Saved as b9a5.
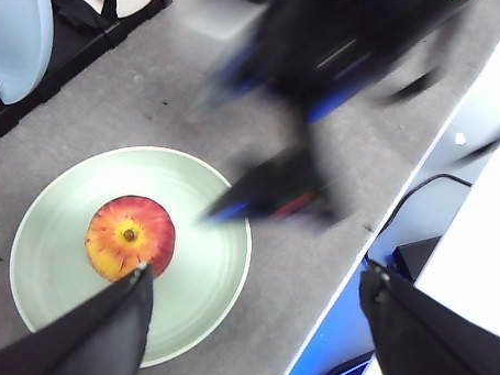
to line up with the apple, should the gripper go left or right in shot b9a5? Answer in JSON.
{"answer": "left"}

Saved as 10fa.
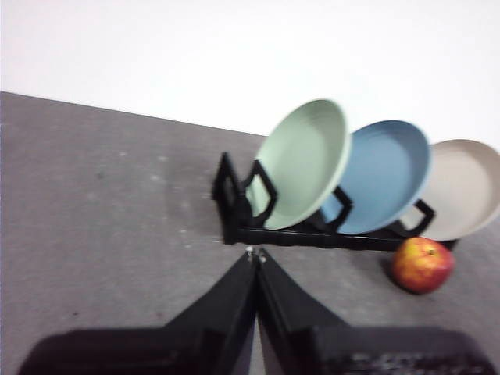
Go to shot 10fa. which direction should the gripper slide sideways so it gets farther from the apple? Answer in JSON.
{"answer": "left"}

